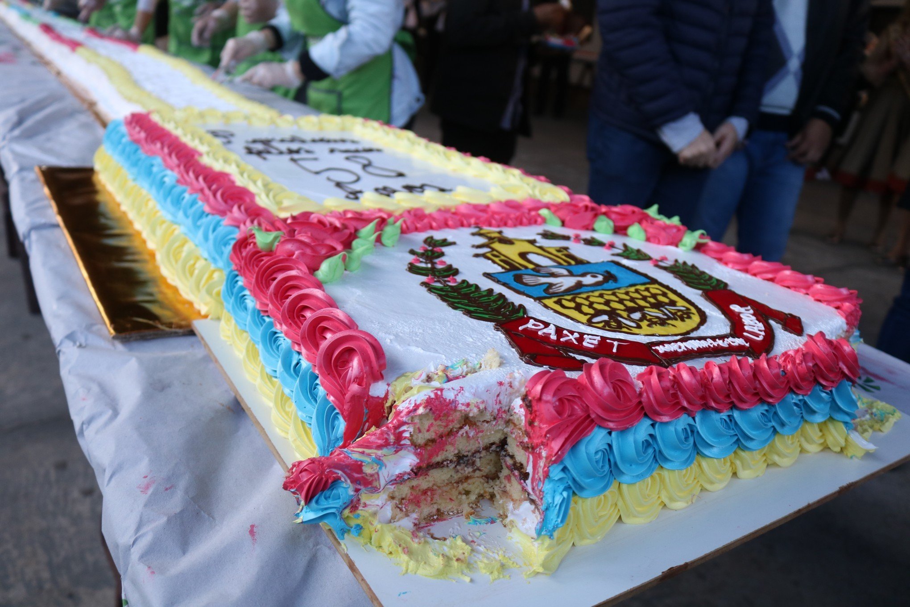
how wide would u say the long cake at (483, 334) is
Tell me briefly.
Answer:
The long cake at (483, 334): about 17 in.
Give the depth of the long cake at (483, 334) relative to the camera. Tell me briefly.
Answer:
35 in or so.
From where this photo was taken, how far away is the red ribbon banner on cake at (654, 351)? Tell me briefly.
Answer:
Estimated at 35 in.
